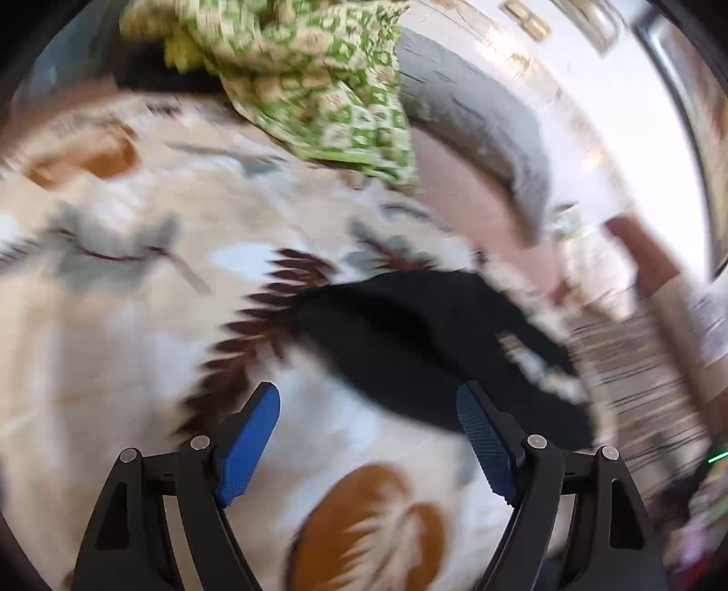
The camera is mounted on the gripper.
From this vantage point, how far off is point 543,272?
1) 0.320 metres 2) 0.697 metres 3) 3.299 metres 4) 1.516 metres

2

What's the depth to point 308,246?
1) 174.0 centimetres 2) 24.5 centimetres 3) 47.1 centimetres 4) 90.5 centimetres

2

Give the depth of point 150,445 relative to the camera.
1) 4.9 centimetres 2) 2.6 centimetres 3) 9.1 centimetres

3

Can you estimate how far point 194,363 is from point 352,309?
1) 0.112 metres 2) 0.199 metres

1

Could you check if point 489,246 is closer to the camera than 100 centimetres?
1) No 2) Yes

2

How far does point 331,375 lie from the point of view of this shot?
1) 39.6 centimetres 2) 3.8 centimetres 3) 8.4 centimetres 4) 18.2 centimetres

4

